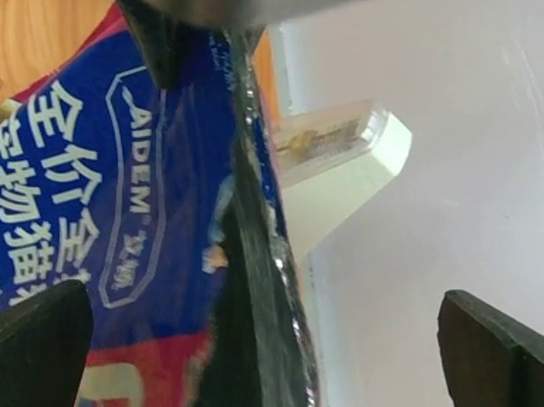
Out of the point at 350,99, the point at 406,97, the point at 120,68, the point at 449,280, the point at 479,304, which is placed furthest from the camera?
the point at 350,99

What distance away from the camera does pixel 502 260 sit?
0.424m

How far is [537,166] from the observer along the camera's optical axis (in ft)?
1.342

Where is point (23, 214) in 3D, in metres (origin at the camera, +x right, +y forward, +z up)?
(-0.082, 0.203, -0.004)

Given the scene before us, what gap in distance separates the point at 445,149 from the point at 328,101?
14.7 cm

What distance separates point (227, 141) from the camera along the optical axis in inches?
5.76

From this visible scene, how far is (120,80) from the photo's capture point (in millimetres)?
182

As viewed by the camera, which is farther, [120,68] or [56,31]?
[56,31]

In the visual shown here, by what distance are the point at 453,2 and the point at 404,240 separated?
0.626 ft

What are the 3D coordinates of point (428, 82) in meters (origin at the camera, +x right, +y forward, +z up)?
(0.125, 0.487, 0.096)

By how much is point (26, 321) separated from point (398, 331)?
415 millimetres

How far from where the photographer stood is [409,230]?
1.611 feet

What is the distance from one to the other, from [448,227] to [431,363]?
106 mm

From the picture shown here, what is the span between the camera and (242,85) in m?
0.148

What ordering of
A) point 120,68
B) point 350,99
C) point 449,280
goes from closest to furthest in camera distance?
point 120,68 < point 449,280 < point 350,99

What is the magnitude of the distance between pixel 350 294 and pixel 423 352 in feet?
0.306

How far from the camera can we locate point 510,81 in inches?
16.91

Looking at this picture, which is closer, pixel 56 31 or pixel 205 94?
pixel 205 94

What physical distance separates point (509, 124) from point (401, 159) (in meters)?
0.109

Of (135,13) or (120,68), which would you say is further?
(120,68)

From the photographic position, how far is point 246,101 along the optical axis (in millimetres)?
148

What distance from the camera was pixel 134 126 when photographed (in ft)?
0.579

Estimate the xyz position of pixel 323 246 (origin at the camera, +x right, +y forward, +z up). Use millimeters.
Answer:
(49, 575, -41)
